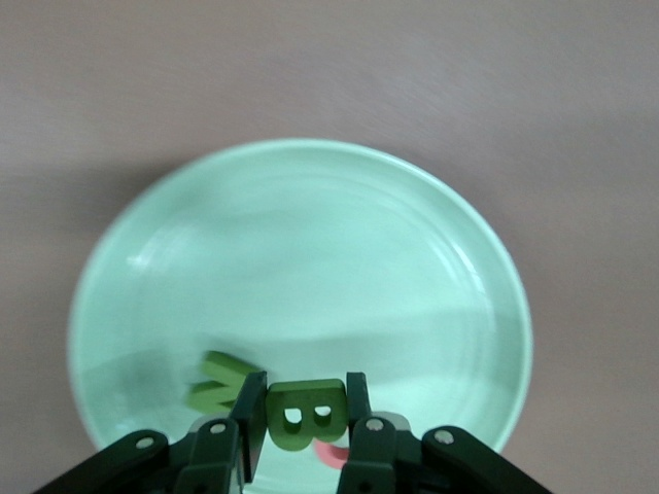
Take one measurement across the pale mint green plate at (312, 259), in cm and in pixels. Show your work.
Physical size ≈ 18.3 cm
Opposite edges: (78, 292), (525, 295)
Size in the image = √((525 - 78)² + (295 - 292)²) = 447 px
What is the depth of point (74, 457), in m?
0.207
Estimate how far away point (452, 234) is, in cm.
17.3
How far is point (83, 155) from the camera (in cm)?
17.1
